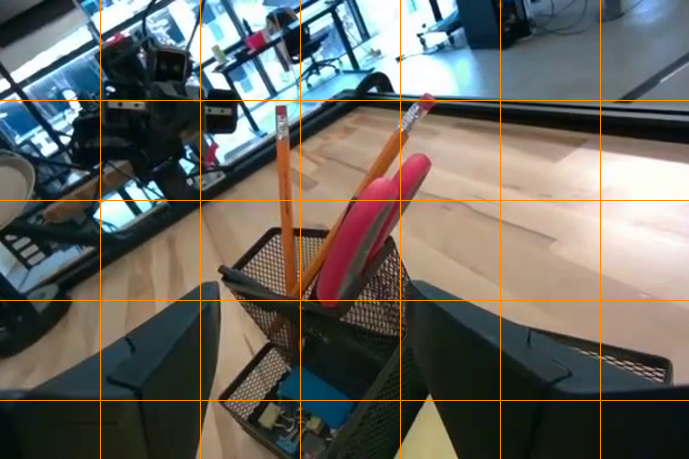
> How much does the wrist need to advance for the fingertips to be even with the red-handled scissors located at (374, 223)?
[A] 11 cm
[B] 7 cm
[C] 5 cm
[B]
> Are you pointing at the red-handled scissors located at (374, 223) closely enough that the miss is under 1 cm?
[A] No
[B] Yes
[A]
